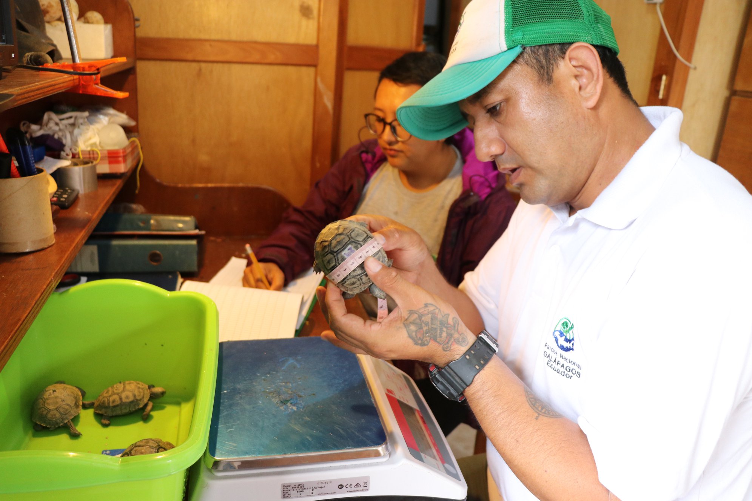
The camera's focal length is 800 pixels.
Width across the tortoise shell at pixel <341, 250>, please. Use centimetres. Digits only.
8.2
What's the actual width across the blue scale platform? Use centimetres. Digits only.
19.5
How far away does the measuring tape around shell at pixel <354, 264> sit from the point where this was shot? Use centimetres. Digits only.
95.6
Depth of the open notebook at pixel <251, 310> from the viewer? Use centimetres. Digits only.
126.7
